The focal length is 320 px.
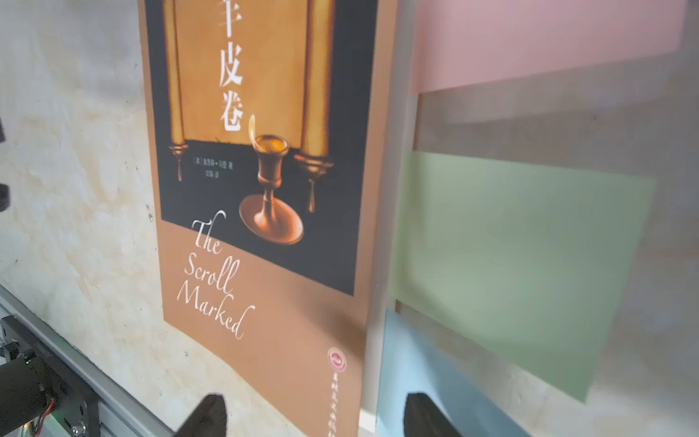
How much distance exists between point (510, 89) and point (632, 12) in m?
0.03

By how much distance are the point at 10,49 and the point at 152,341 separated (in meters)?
0.26

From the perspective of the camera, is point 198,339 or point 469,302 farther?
point 198,339

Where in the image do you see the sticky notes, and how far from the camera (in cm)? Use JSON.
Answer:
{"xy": [519, 269], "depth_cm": 11.3}

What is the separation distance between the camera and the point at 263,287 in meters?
0.14

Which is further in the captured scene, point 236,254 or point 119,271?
point 119,271

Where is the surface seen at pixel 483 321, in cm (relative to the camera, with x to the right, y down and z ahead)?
(4.7, 3.4, 12.1)

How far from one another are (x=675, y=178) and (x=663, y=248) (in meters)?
0.02

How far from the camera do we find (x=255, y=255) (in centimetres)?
14.1

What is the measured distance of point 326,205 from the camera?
0.386 feet

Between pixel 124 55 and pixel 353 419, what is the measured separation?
22.2cm

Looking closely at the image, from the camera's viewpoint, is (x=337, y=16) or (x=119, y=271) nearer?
(x=337, y=16)

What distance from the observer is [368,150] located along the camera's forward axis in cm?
10.7

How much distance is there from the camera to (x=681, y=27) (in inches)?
3.41

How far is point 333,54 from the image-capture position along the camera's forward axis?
104 mm

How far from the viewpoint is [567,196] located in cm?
10.4

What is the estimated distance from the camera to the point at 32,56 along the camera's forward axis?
22.4 centimetres

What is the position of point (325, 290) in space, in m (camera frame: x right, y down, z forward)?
(-0.010, 0.027, 0.127)
